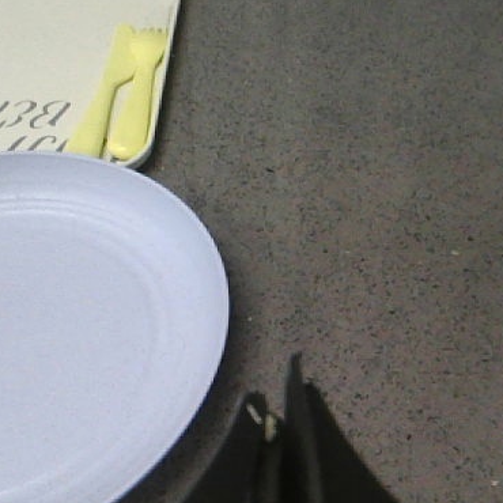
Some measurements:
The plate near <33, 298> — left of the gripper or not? yes
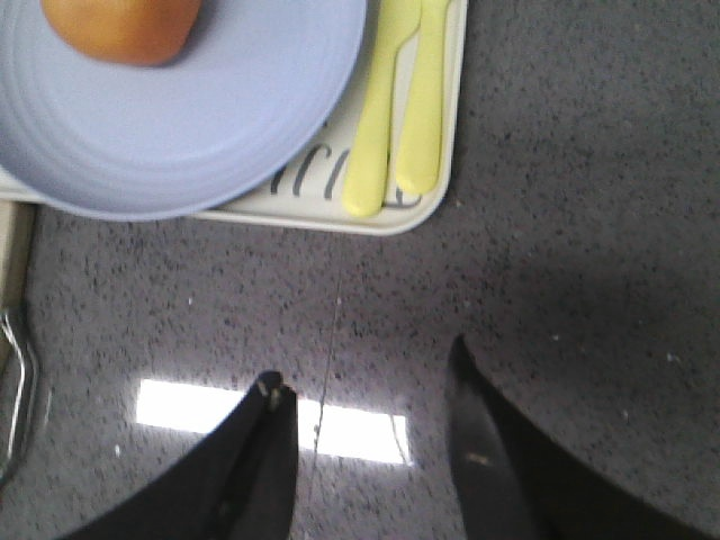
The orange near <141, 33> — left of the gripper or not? yes
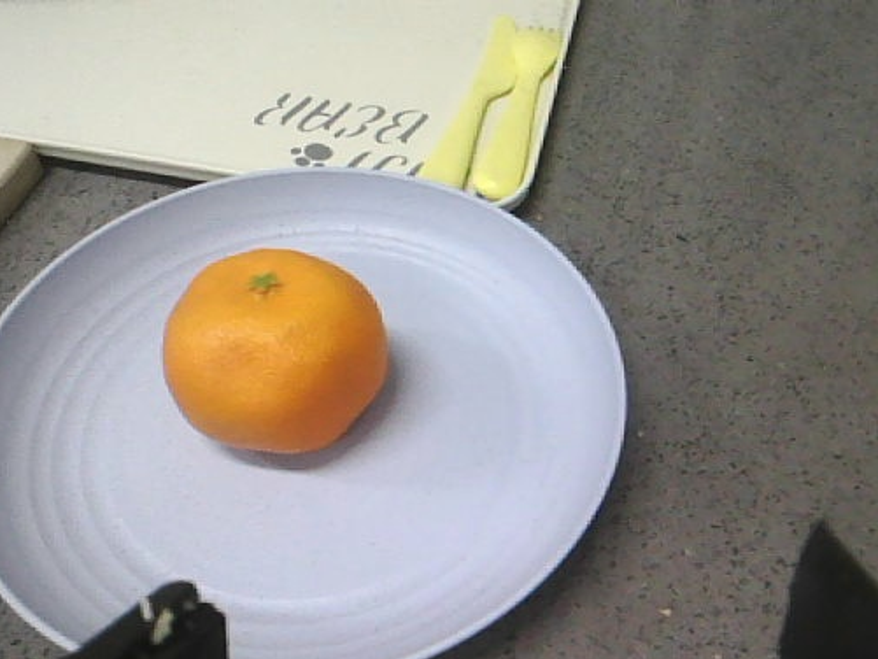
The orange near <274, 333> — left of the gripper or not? yes
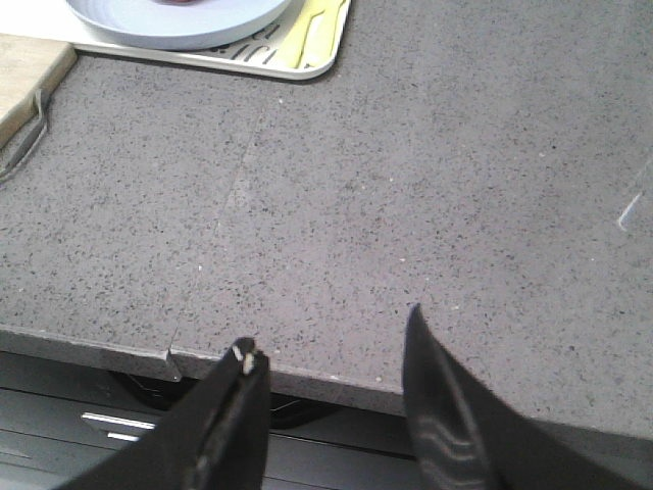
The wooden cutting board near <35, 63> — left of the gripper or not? yes
